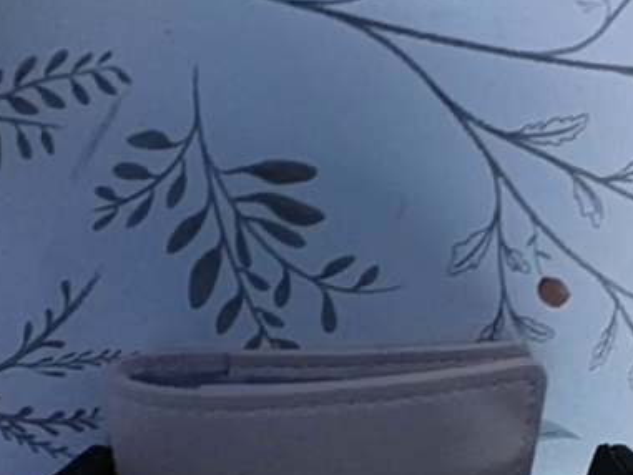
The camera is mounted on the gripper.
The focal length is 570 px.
Input: How far does the camera sit from the point at (547,246)? Use inches. Number only.
Output: 4.1
Input: In this picture, how far from the camera is the point at (504,140)? Use inches. Number only.
Output: 3.9
Input: How far off is the point at (125,206) from whoever took this picture? Use inches. Number only.
Output: 3.7
Input: Distance of the point at (574,191) relative to the point at (617,44)? Use inches. Number only.
Output: 1.3
